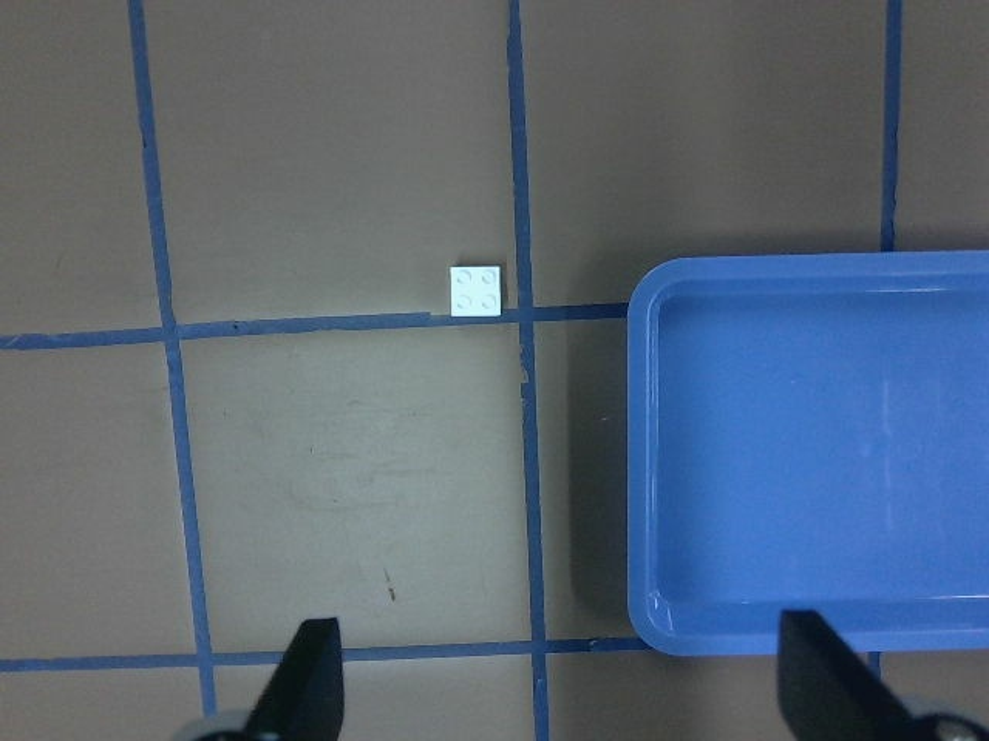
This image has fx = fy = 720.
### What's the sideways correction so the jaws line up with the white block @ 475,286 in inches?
1.2 in to the left, more or less.

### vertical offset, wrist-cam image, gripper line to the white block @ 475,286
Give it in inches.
Offset is 3.1 in up.

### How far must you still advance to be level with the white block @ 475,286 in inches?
Approx. 12.4 in.

